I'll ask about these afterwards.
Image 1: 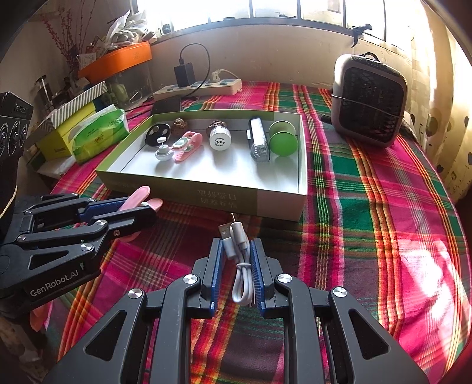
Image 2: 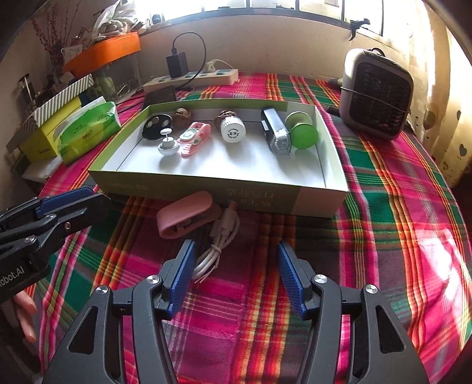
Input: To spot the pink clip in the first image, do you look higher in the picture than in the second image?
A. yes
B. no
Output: A
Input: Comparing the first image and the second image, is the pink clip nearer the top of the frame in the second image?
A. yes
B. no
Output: B
